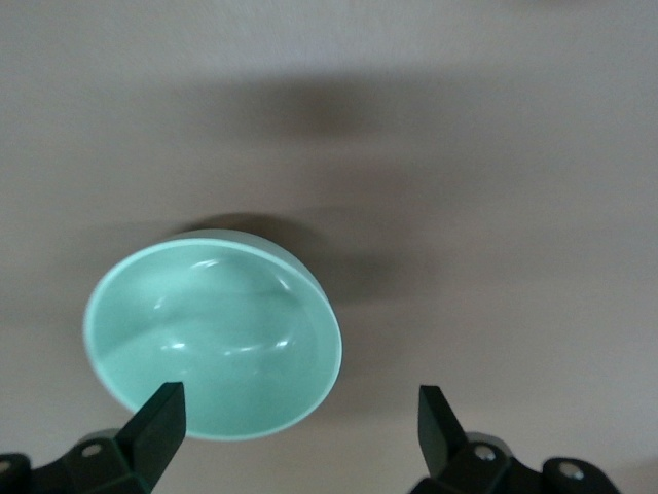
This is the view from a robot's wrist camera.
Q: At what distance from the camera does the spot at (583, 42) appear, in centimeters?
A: 20.6cm
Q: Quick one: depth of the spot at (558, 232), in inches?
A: 9.9in
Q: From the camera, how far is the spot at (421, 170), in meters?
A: 0.231m
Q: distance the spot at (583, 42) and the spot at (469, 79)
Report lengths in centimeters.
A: 6.1cm
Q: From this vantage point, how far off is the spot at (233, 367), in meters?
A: 0.265m
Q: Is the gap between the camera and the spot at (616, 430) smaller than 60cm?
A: Yes
